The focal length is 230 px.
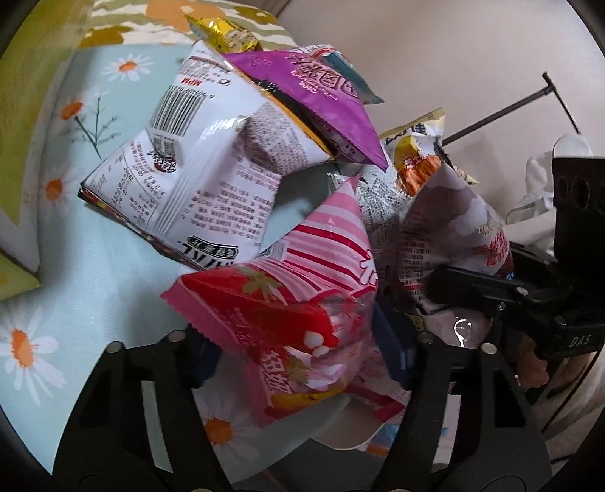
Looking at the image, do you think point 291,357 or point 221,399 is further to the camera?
point 221,399

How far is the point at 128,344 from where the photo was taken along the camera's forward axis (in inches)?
3.35

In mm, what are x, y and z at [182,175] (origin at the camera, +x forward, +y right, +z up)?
(81, -47, 23)

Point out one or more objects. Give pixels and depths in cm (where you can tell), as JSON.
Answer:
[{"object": "pink strawberry packet", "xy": [287, 303]}, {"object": "flowered table", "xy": [114, 264], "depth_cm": 9.4}]

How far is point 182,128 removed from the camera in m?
0.078

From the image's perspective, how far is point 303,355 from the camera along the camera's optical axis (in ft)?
0.259

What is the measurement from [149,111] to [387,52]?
2.846 ft

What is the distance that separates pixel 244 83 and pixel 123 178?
0.073 meters

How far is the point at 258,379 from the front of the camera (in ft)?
0.287

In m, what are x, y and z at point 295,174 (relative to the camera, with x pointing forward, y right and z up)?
(0.197, -0.006, 0.051)

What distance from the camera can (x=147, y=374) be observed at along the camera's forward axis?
0.057m

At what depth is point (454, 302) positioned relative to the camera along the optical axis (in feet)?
0.270

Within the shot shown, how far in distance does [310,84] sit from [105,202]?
0.473ft

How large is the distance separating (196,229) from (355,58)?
96.6cm

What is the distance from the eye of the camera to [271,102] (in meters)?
0.101

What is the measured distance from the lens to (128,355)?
5.9 centimetres

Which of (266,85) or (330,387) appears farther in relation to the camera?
(266,85)

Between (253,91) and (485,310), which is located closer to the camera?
(485,310)
